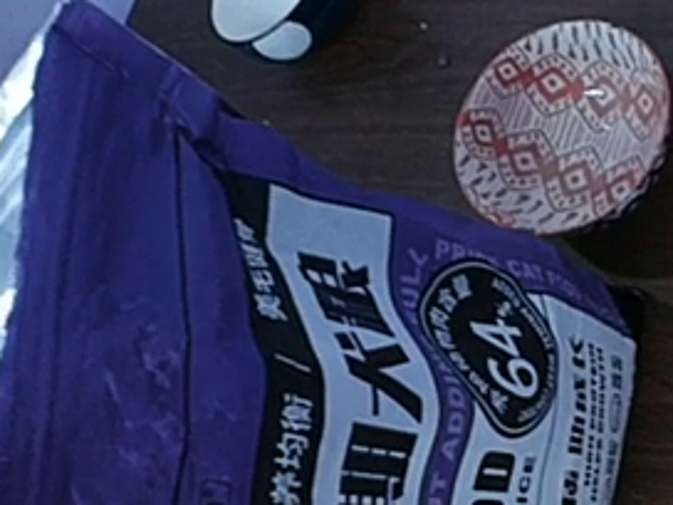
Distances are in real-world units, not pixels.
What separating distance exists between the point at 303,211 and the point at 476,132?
0.224 meters

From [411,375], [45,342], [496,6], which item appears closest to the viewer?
[45,342]

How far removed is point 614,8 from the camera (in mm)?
463

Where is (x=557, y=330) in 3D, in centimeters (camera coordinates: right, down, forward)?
(7.9, 2.9, 29.6)

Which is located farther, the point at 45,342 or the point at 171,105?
the point at 171,105

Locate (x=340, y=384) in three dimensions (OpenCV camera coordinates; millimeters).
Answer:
(0, 32, 203)

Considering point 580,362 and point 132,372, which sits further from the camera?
point 580,362

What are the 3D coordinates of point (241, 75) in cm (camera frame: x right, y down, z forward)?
(-7.9, -14.1, 66.9)

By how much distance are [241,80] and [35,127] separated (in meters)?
0.502

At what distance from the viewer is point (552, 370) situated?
28.2 centimetres

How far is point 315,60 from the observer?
0.615 m

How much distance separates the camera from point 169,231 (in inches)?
7.51

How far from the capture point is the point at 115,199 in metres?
0.184

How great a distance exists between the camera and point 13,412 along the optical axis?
0.145m

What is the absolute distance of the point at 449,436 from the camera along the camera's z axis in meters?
0.230

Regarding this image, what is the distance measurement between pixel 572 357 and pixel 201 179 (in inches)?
6.32

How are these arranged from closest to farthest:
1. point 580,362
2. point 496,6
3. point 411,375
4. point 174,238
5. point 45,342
point 45,342 < point 174,238 < point 411,375 < point 580,362 < point 496,6

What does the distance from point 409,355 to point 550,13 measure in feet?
1.094

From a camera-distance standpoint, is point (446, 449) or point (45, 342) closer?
point (45, 342)

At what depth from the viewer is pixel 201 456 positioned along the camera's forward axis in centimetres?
17.1

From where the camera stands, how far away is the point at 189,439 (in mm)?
170

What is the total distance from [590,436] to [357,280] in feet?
0.422

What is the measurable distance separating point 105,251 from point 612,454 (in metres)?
0.246
